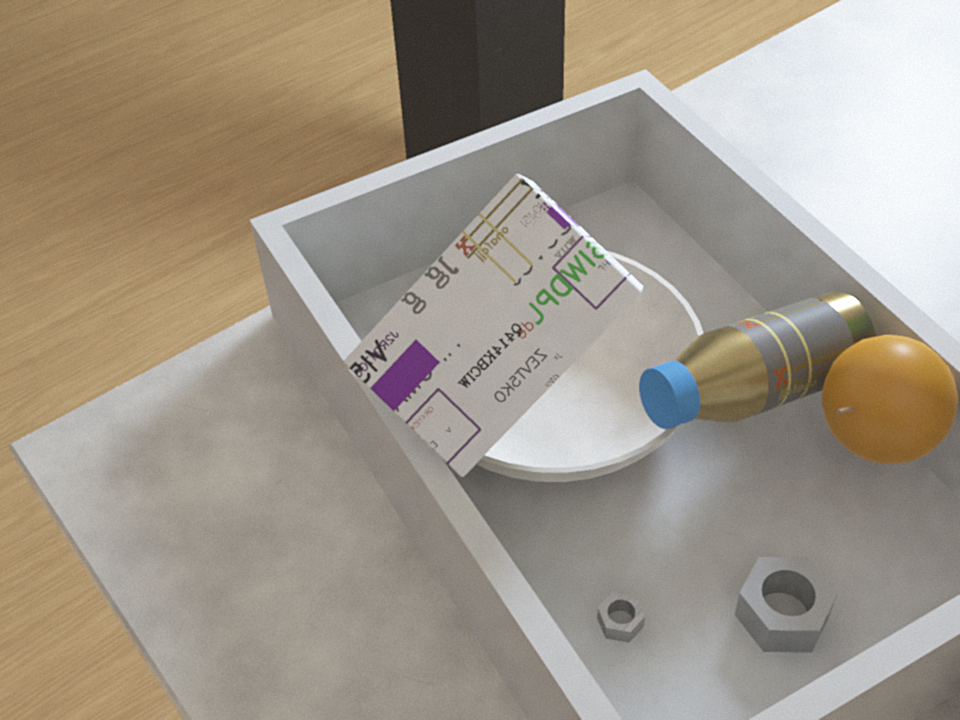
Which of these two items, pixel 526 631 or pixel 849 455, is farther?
pixel 849 455

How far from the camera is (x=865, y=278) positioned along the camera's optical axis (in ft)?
2.030

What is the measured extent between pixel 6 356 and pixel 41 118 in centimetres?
58.8

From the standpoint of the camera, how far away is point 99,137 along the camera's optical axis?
2.167 m

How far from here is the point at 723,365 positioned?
0.570 meters

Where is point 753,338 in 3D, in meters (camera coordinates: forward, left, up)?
(0.579, -0.130, 0.010)

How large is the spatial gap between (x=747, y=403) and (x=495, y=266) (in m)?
0.140

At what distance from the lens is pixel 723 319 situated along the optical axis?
2.303 feet

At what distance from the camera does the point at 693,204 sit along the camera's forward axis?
73.1 cm

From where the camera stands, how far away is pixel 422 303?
1.767 ft

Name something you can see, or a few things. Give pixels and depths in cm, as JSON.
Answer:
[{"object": "bottle", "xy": [755, 362], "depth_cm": 57.2}]

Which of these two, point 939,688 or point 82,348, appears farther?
point 82,348

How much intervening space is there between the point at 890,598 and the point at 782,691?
75mm

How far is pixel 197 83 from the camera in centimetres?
226.5

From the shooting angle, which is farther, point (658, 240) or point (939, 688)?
point (658, 240)

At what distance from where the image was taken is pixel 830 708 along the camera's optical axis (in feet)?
1.530

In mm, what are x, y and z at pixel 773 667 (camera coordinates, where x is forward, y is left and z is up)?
(557, -134, -140)

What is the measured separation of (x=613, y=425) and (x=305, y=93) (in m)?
1.713
